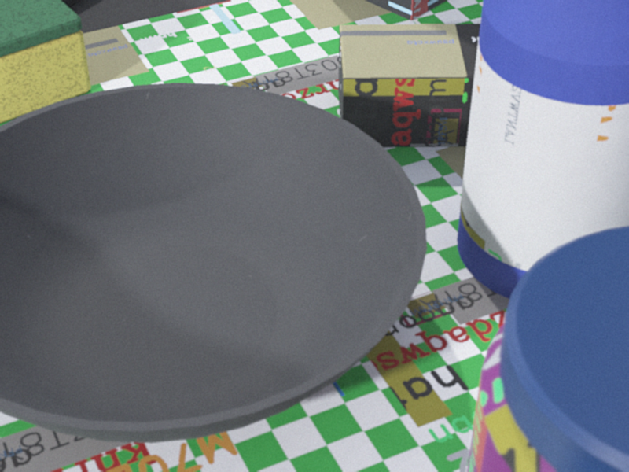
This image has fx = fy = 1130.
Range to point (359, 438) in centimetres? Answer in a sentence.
The z-distance from the camera to point (359, 438) is 34.3 cm.
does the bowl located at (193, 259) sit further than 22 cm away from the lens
Yep
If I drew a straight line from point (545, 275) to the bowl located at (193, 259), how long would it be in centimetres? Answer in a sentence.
Measured point to point, point (545, 275) and the bowl located at (193, 259) are 18.2 cm apart.
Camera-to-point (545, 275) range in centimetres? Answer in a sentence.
Seen from the camera, point (545, 275) lies at a depth of 24.3 cm.
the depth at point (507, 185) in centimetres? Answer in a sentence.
By my estimate, point (507, 185) is 36.3 cm from the camera.
